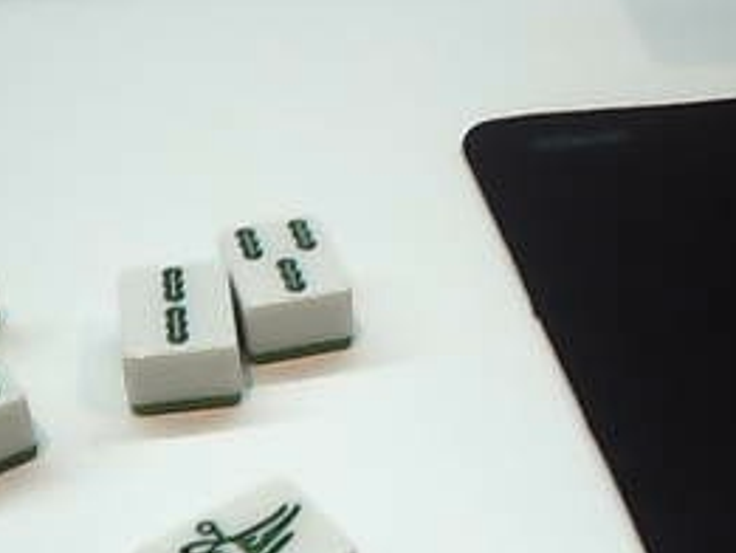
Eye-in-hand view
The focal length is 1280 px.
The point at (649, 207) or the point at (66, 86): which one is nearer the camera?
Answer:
point at (649, 207)
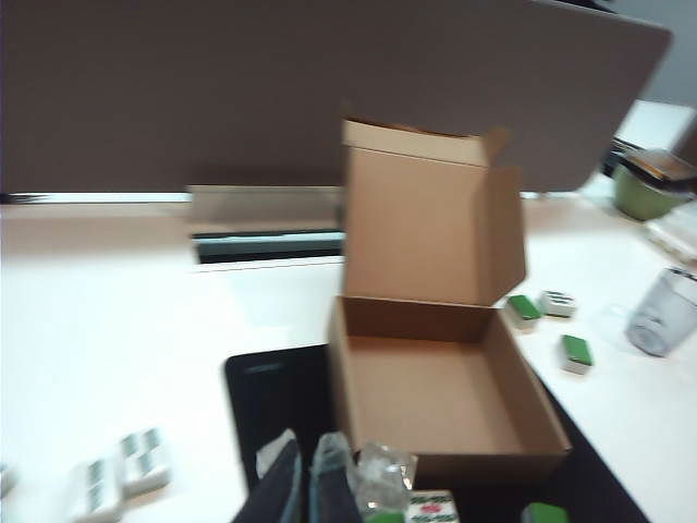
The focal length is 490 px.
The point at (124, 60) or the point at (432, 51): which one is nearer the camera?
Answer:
point at (124, 60)
